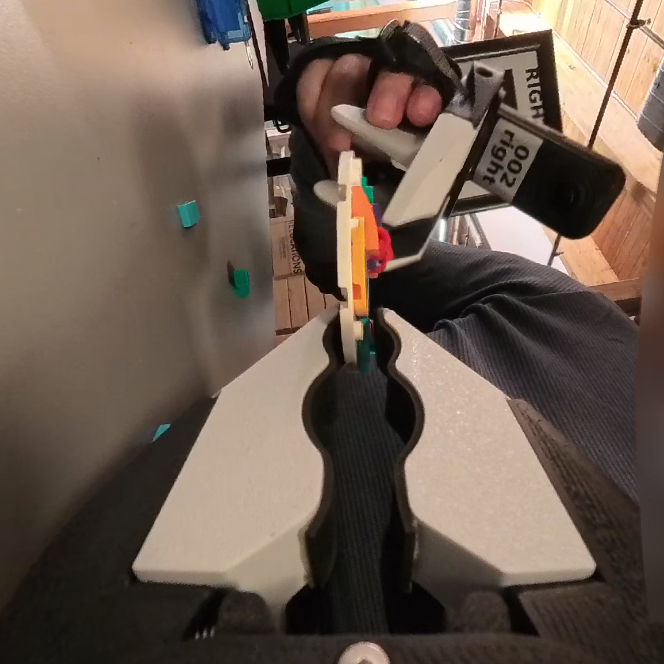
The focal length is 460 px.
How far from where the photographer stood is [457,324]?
0.426m

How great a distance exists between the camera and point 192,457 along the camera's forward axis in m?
0.082

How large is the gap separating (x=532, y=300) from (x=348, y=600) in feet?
1.046

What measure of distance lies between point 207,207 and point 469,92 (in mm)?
127

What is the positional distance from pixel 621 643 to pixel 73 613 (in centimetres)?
6.9

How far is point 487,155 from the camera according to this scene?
281mm

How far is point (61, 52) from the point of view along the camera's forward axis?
0.118 m

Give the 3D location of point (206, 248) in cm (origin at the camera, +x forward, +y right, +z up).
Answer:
(20.9, -5.2, 3.5)

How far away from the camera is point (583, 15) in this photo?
4.420m

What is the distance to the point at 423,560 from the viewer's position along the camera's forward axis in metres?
0.069

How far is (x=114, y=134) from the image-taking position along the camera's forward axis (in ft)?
0.450

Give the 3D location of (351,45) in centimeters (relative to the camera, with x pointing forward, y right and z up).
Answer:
(23.5, 1.2, 13.9)

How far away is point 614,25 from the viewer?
3978 millimetres

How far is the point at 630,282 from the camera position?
3.189m

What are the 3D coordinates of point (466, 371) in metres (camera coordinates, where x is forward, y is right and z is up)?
(0.102, 0.031, -0.009)

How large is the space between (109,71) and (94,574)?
136 millimetres
